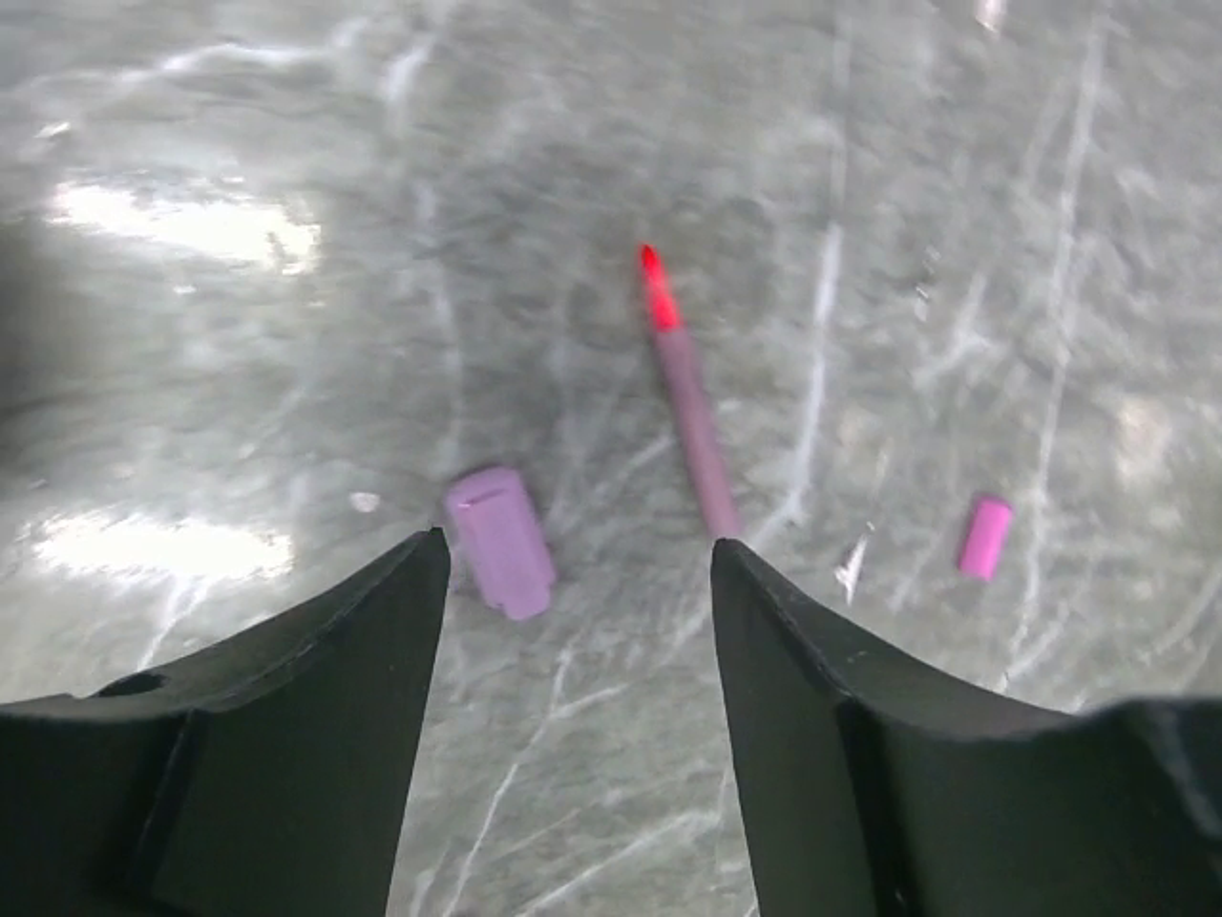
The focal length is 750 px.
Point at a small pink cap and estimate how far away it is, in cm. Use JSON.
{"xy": [984, 537], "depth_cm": 28.9}
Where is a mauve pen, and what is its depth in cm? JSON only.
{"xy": [686, 392], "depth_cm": 23.9}
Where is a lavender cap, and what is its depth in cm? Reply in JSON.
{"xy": [501, 545], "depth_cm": 23.3}
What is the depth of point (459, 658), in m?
0.246
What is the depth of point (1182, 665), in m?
0.354
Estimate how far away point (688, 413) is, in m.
0.242
